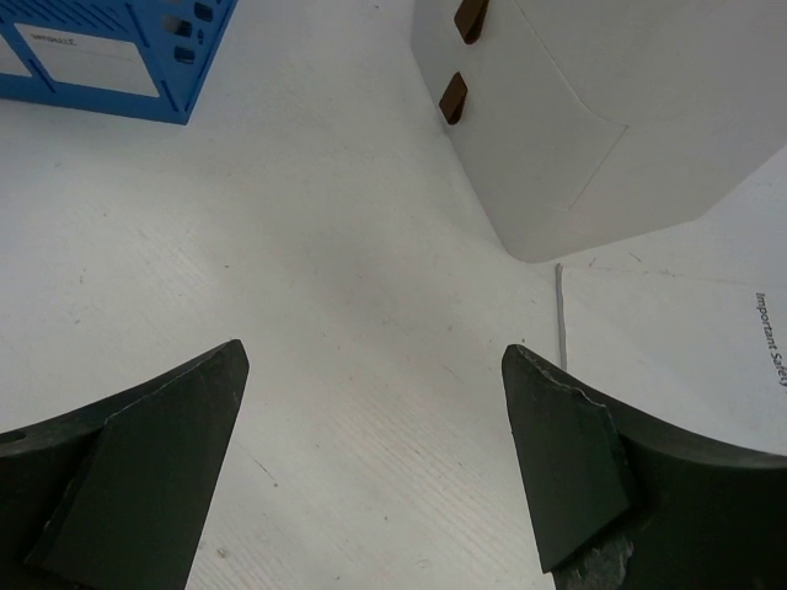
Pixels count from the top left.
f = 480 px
lateral correction for the blue rack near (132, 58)	Left: 190 mm.
the blue rack z-depth	353 mm.
